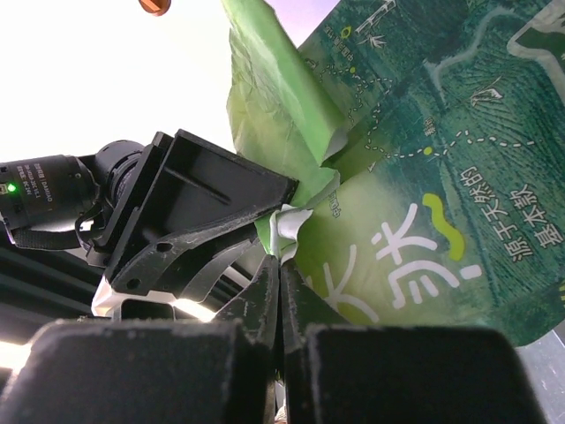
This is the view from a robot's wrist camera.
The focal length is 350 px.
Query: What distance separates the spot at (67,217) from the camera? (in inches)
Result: roughly 9.5 inches
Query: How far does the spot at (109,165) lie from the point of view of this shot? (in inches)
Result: roughly 10.2 inches
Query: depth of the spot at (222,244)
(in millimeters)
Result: roughly 212 millimeters
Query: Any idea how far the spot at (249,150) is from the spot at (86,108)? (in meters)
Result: roughly 0.713 meters
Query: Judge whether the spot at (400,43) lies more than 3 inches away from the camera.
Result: yep
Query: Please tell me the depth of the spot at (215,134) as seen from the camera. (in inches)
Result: roughly 33.3 inches
